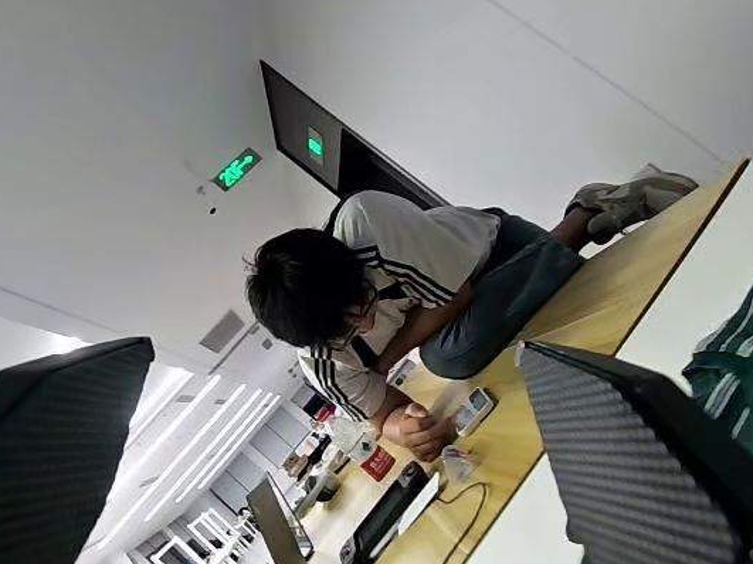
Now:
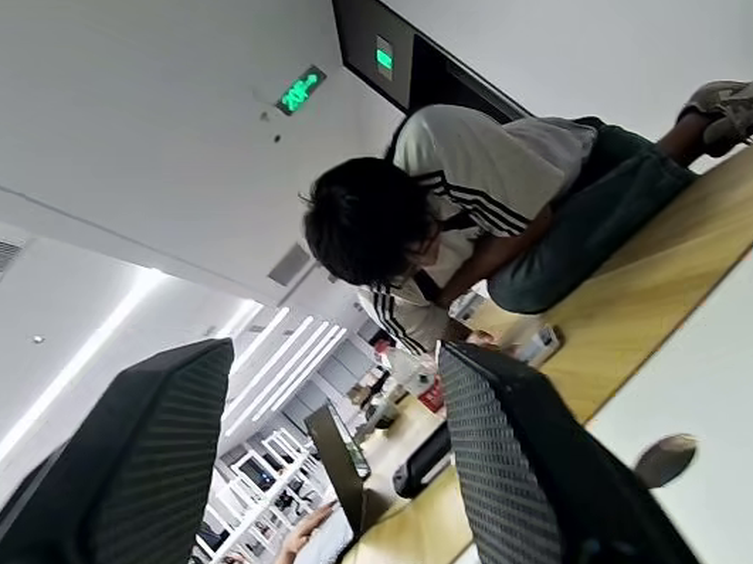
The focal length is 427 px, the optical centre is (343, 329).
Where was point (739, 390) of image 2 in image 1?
hidden
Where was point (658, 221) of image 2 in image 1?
[561, 297]
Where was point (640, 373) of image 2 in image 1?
hidden
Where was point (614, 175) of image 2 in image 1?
[521, 256]
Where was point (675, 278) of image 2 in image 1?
[581, 347]
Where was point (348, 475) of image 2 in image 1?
[291, 554]
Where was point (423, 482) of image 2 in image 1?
[371, 556]
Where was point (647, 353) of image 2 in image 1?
hidden
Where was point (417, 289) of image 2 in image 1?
[356, 355]
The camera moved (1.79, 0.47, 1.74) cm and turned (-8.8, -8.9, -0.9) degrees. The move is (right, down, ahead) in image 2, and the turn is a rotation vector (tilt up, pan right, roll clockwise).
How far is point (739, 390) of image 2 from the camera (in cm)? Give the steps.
In image 1: hidden, so can't triangulate
Depth by eye ≈ 28.3 cm
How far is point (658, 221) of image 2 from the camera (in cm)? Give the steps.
In image 1: (561, 297)
Lens distortion: small
Corrected for the turn = (561, 297) rotated by (8.8, 8.9, 0.9) degrees = (661, 227)
Shift in y = 227 − 221 = 6 px, too small to triangulate
Depth by eye ≈ 73.7 cm
